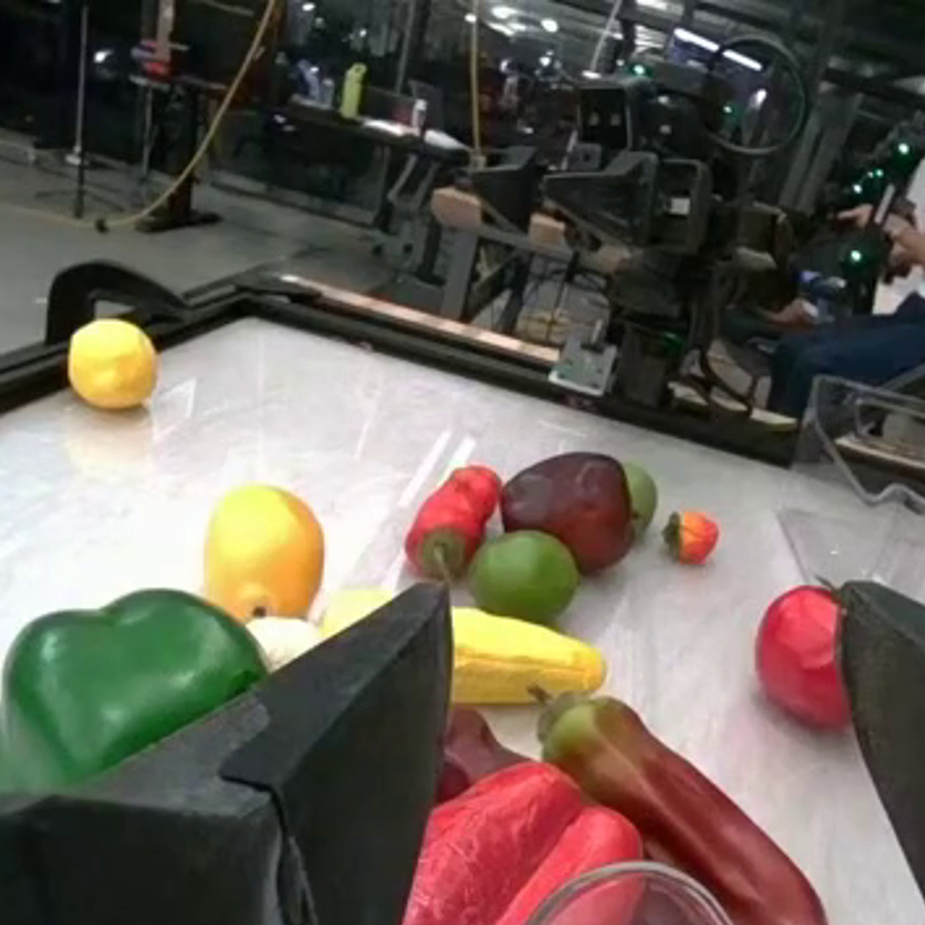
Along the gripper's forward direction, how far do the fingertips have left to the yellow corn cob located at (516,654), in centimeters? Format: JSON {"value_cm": 20.9}
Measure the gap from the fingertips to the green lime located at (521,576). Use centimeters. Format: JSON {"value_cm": 29.6}
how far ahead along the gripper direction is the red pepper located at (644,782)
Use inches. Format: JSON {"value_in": 5.1}
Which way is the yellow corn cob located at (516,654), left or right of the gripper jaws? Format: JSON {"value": "left"}
